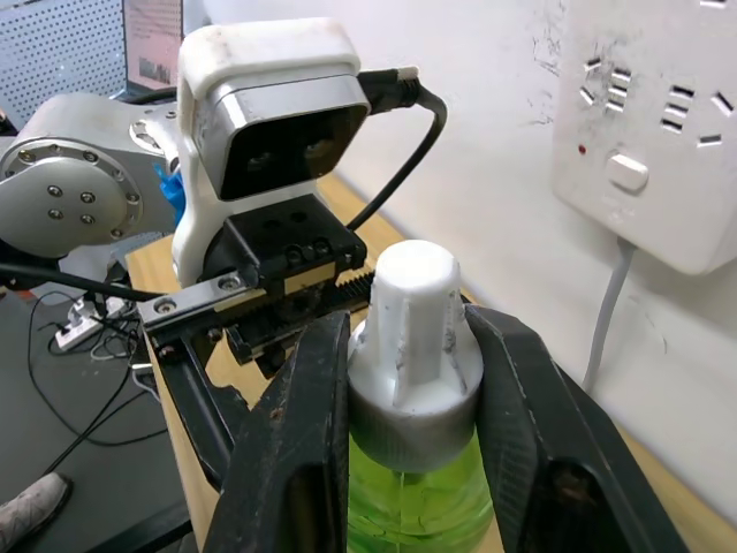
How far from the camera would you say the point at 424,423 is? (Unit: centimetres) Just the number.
7.7
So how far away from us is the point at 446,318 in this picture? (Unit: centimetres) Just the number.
7.4
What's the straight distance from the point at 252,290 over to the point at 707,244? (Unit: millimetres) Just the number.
179
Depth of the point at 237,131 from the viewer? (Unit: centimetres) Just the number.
10.4
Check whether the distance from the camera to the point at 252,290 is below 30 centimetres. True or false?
True.
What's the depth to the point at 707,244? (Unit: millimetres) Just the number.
180
